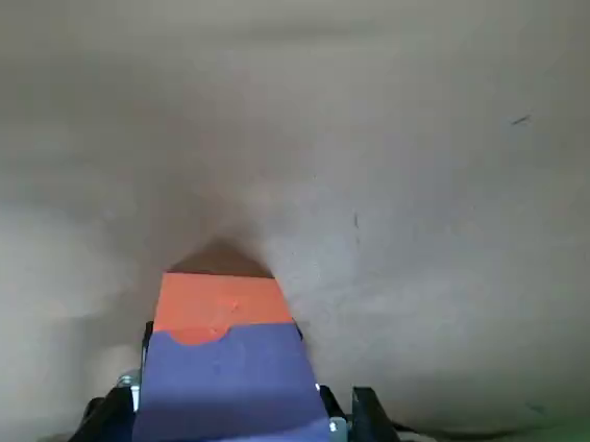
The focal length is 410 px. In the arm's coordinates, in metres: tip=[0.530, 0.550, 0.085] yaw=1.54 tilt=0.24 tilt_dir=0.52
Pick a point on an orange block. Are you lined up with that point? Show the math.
Orange block: pixel (225, 303)
Spot straight below the gripper: (246, 393)
Offset right in the image: about -0.007 m
Offset up in the image: about 0.017 m
Image right, in the arm's axes = (cos(yaw), sin(yaw)) = (cos(1.54), sin(1.54)) = (0.031, 1.000)
Image up, in the arm's axes = (-sin(yaw), cos(yaw)) = (-1.000, 0.031)
Move = offset right * image right + offset up * image up = -0.007 * (0.031, 1.000) + 0.017 * (-1.000, 0.031) = (-0.017, -0.006) m
New position = tip + move = (0.530, 0.550) + (-0.017, -0.006) = (0.513, 0.544) m
Length of the move = sqrt((-0.017)^2 + (-0.006)^2) = 0.018 m
Lined up (within 0.02 m)? 0.018 < 0.02, so yes
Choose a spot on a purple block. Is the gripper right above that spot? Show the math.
Purple block: pixel (229, 392)
Spot straight below the gripper: (246, 393)
Offset right in the image: about -0.006 m
Offset up in the image: about 0.014 m
Image right, in the arm's axes = (cos(yaw), sin(yaw)) = (cos(1.54), sin(1.54)) = (0.031, 1.000)
Image up, in the arm's axes = (-sin(yaw), cos(yaw)) = (-1.000, 0.031)
Move = offset right * image right + offset up * image up = -0.006 * (0.031, 1.000) + 0.014 * (-1.000, 0.031) = (-0.014, -0.006) m
New position = tip + move = (0.530, 0.550) + (-0.014, -0.006) = (0.516, 0.544) m
Length of the move = sqrt((-0.014)^2 + (-0.006)^2) = 0.015 m
Lined up (within 0.02 m)? 0.015 < 0.02, so yes
